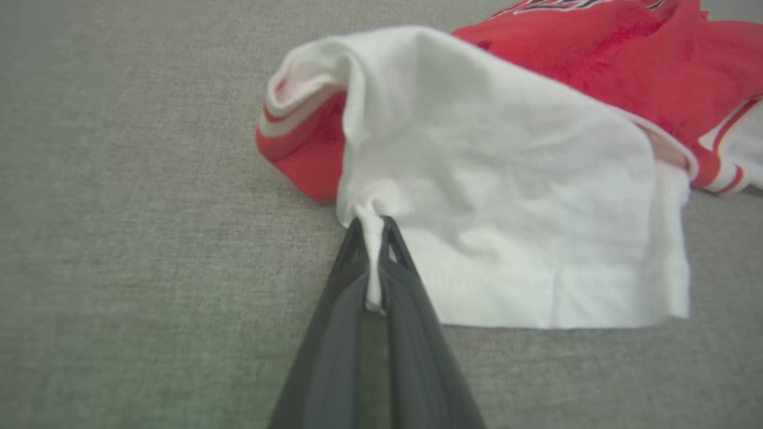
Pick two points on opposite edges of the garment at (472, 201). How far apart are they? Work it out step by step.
Actual span: about 7.9 cm
Opposite edges: (469, 325), (477, 49)
Span in the image = sqrt((477 - 469)^2 + (325 - 49)^2) = 276 px
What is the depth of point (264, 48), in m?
0.15
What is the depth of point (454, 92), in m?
0.08
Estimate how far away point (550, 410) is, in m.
0.08
